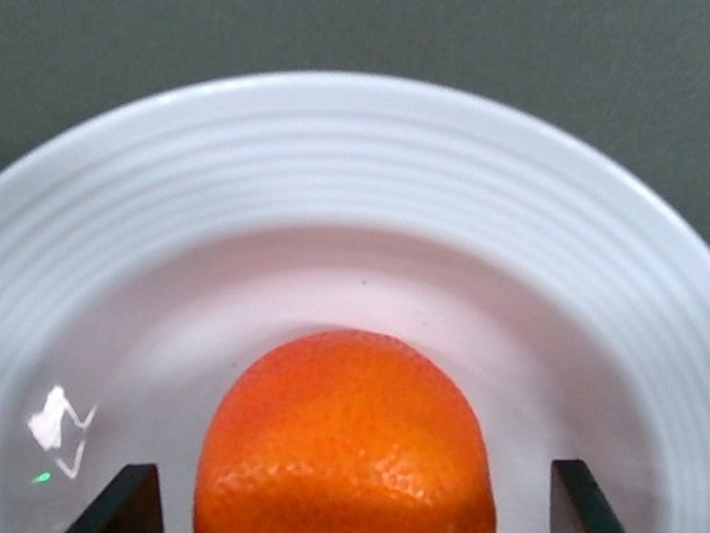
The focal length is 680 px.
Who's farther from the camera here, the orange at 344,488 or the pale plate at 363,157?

pale plate

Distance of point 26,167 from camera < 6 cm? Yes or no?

No

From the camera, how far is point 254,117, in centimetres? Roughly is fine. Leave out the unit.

14

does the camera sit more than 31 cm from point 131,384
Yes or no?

No

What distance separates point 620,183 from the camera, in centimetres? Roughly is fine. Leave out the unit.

14

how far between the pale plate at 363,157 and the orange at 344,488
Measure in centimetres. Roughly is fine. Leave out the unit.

7

